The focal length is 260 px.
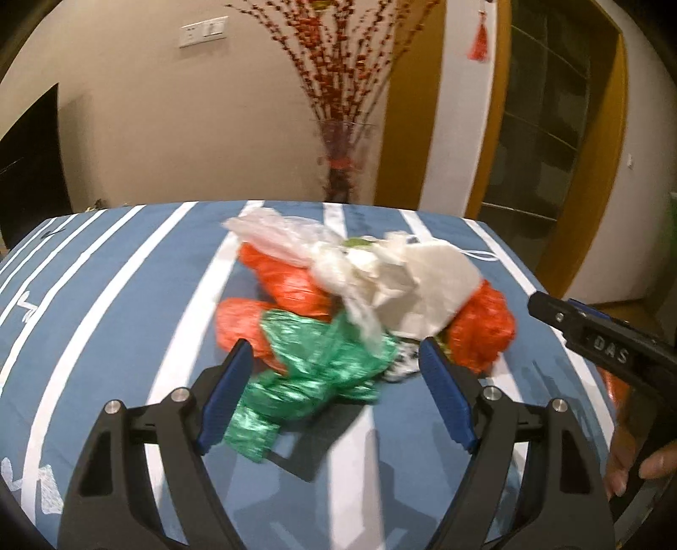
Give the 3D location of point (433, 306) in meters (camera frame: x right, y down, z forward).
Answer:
(0.075, 0.023, 0.192)

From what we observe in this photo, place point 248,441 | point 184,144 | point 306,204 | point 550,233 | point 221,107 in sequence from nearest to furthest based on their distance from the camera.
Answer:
point 248,441, point 306,204, point 221,107, point 184,144, point 550,233

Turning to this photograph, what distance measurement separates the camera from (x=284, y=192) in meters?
0.83

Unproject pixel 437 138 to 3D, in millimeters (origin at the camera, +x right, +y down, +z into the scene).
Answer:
(325, -446, 712)

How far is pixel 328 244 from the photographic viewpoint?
0.21m

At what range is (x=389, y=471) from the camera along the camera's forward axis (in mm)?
122

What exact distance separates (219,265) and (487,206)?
1335mm

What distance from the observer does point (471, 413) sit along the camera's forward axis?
64 mm

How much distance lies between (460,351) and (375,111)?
735 mm

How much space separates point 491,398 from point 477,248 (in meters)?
0.34

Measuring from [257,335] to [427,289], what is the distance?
0.424ft

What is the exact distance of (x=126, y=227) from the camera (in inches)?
13.03

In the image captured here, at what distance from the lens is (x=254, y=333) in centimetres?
16.7

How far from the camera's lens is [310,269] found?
20.0cm

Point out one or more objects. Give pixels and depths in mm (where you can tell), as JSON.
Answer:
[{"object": "blue striped desk", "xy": [106, 322]}, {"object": "crumpled green bag", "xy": [313, 368], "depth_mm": 151}]

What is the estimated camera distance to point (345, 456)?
0.13 m

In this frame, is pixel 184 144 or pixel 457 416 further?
pixel 184 144

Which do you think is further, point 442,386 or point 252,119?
point 252,119
